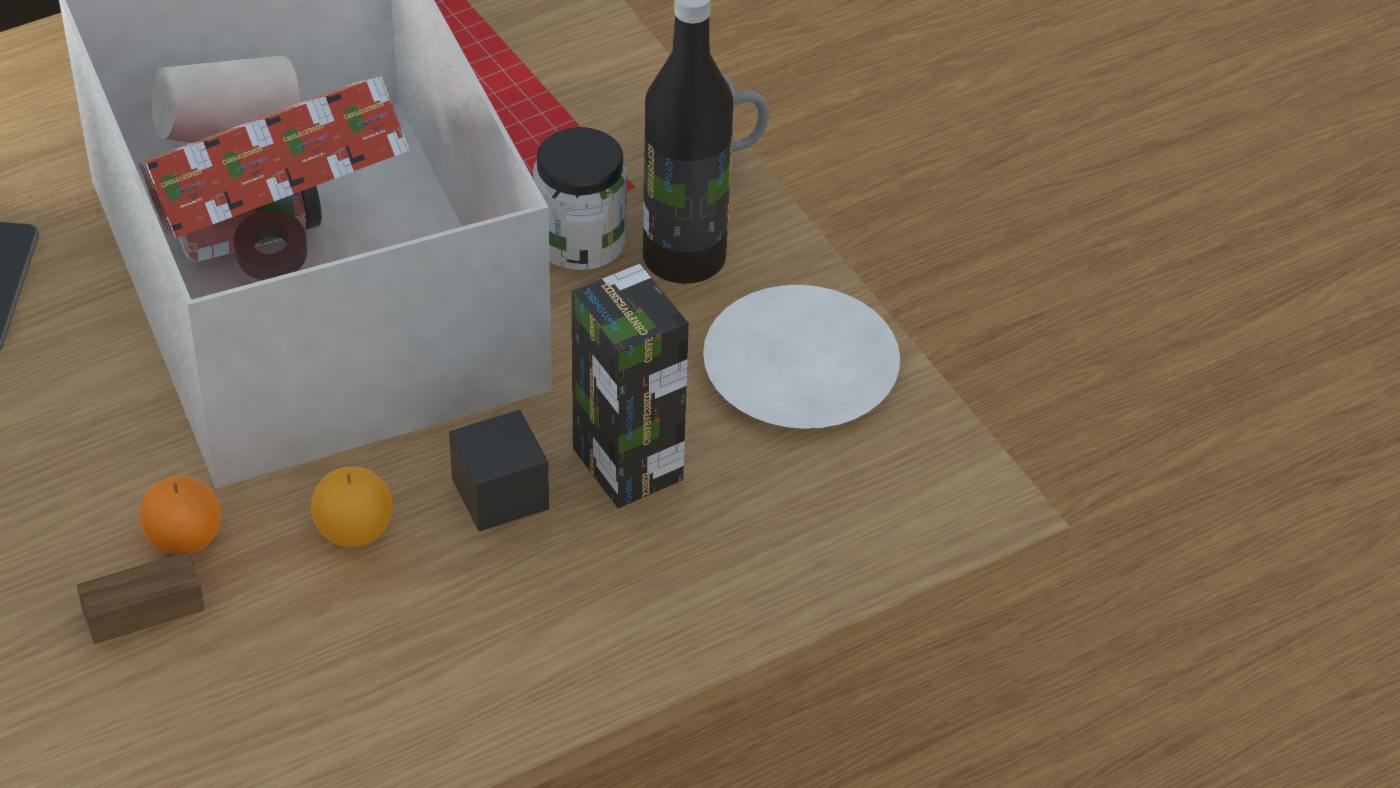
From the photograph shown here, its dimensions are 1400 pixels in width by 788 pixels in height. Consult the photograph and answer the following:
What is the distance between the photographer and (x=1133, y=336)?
3424mm

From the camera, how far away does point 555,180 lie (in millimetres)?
2462

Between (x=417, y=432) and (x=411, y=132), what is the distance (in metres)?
0.375

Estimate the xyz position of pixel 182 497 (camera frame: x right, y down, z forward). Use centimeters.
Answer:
(-41.7, 8.3, 226.9)

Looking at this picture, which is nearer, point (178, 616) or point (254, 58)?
point (178, 616)

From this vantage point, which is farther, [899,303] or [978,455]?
[899,303]

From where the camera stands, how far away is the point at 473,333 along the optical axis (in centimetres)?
234.6

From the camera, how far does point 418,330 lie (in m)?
2.317

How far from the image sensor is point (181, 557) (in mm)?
2261

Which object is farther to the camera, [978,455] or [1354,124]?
[1354,124]

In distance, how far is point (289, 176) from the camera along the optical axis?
7.524 ft

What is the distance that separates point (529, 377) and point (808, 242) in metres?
0.316

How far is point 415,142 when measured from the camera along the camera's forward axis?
264.2 centimetres

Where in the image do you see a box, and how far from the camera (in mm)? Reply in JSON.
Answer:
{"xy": [273, 157], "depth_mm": 2289}

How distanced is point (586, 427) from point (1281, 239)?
1476 millimetres

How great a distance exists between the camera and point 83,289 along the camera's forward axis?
8.220 ft

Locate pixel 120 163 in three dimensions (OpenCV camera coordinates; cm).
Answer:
(-48.3, -19.2, 234.9)

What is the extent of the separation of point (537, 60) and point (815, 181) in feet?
3.010

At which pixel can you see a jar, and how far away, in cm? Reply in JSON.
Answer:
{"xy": [583, 196], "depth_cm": 246.9}
